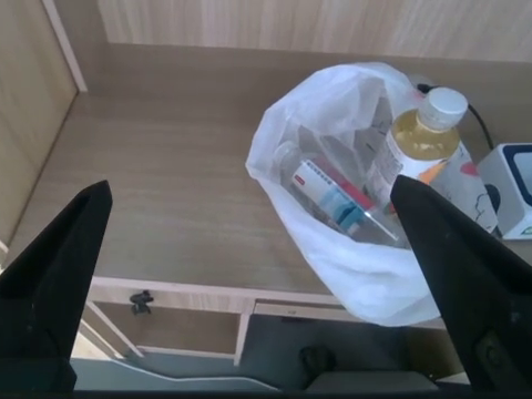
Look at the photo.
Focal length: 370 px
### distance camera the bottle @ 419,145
about 39.1 centimeters

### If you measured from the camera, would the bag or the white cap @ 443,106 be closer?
the white cap

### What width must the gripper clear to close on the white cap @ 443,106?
about 3.8 centimeters

